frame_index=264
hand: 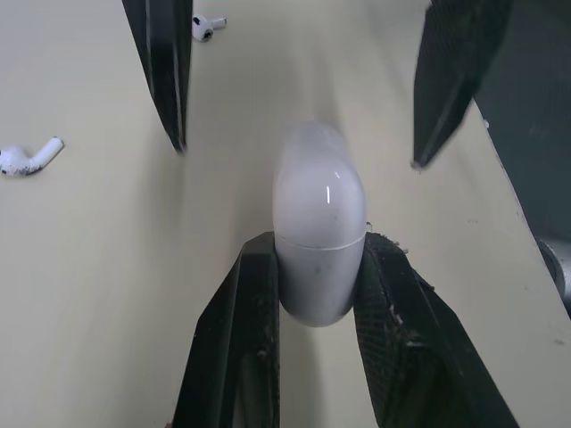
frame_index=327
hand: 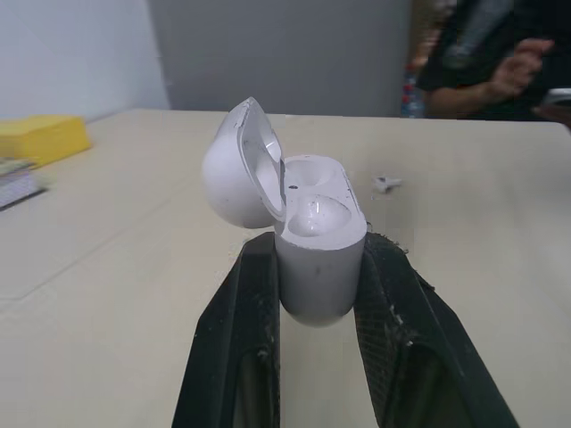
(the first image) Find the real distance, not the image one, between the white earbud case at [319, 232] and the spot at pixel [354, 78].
about 19.8 cm
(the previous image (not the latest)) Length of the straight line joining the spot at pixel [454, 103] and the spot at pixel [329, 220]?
about 5.4 cm
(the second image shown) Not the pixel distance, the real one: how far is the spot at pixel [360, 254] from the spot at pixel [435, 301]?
about 1.8 cm
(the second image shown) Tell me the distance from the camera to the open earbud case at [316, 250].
about 7.1 cm
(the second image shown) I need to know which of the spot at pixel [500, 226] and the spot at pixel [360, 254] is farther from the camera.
the spot at pixel [500, 226]
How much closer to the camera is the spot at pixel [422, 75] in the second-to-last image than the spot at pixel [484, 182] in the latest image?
23.1 cm
